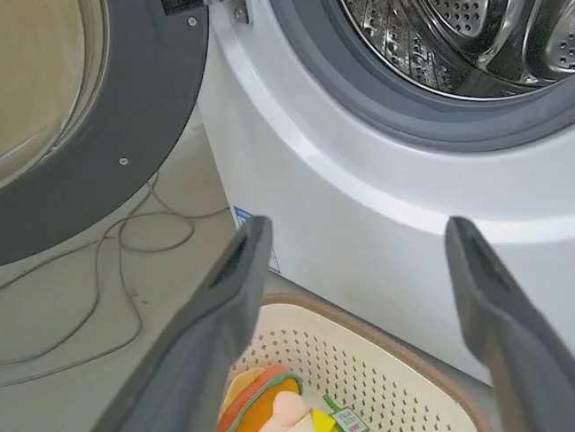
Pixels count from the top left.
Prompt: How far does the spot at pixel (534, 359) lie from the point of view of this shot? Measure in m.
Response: 0.063 m

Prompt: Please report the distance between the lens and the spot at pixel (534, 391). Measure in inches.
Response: 2.3 in

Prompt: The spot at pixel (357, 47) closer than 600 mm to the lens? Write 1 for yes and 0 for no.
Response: 1

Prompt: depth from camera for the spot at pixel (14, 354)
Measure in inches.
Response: 27.6 in

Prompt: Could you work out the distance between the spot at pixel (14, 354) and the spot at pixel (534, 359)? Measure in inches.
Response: 31.3 in

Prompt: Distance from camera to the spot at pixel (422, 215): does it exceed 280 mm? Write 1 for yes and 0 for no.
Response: 1

